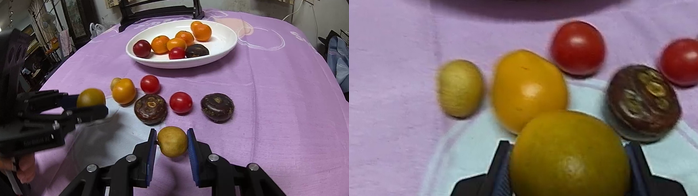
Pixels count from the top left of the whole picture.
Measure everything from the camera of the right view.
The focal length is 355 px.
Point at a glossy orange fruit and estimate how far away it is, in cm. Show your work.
Pixel: (528, 89)
Opposite edges: (491, 104), (559, 70)
Size in the image = √((559 − 491)² + (104 − 70)²) = 76 px
True size ≈ 3.5 cm
Distance = focal length × true size / size in the image = 355 × 3.5 / 76 = 16.3 cm
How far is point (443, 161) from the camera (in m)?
0.157
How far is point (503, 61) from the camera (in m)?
0.165
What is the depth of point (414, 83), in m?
0.180
